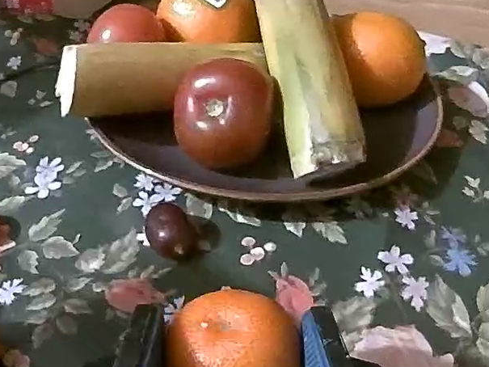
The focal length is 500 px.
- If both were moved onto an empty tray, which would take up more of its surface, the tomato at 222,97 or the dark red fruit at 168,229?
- The tomato.
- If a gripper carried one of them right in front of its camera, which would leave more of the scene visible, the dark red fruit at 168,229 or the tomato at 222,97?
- The dark red fruit.
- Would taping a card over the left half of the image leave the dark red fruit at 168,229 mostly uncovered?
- No.
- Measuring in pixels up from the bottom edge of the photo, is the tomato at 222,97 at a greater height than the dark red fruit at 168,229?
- Yes.
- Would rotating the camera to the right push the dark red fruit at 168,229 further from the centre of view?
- Yes.
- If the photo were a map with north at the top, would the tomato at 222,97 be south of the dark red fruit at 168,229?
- No.
